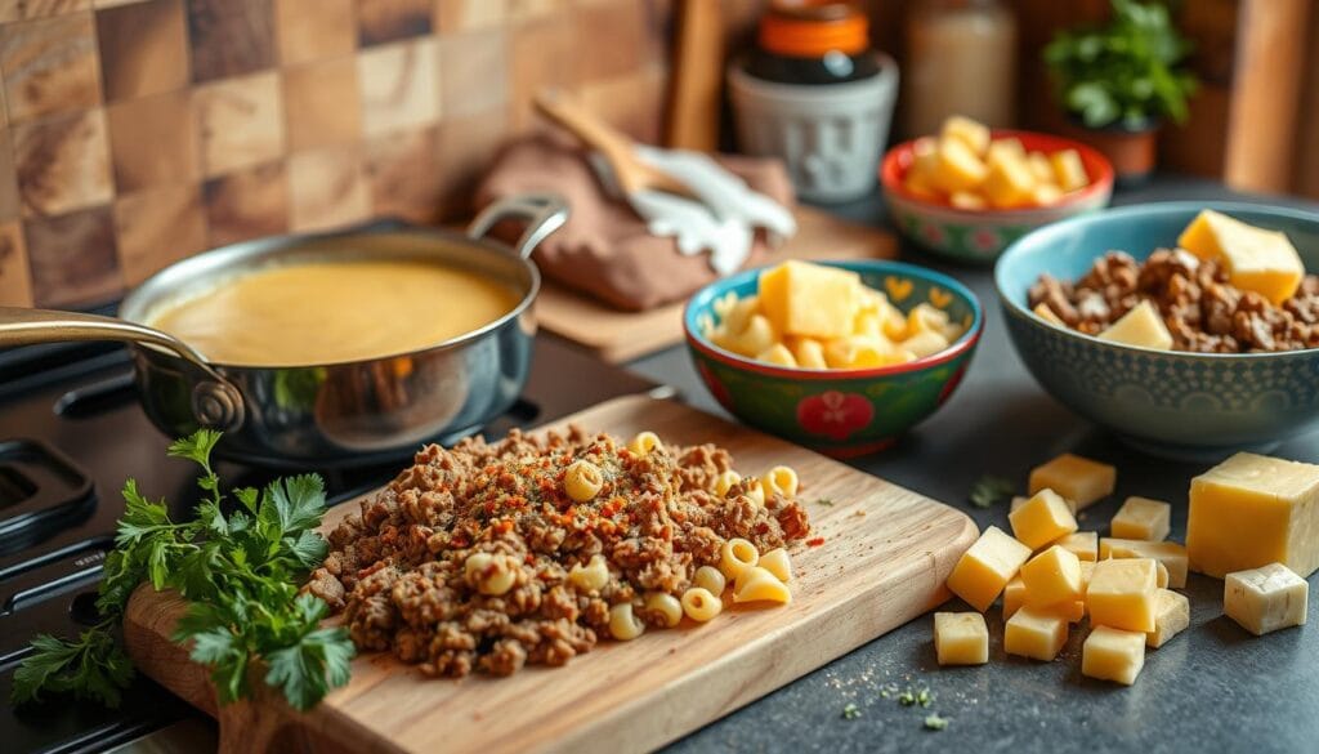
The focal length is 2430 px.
In this image, the depth of the brown kitchen towel near <613, 226> is roughly 1.51 m.
From the camera's viewpoint, the farther of the fresh parsley bunch near <217, 593> and the colorful patterned bowl near <839, 392> is the colorful patterned bowl.
The camera is separated from the cooked ground beef near <532, 545> by 1.07 m.
The cooked ground beef near <532, 545> and the colorful patterned bowl near <839, 392> sit about 0.22 m from each other.
A straight line from the spot at pixel <171, 17> to the brown kitchen towel near <613, 226> would be 0.30 m long.
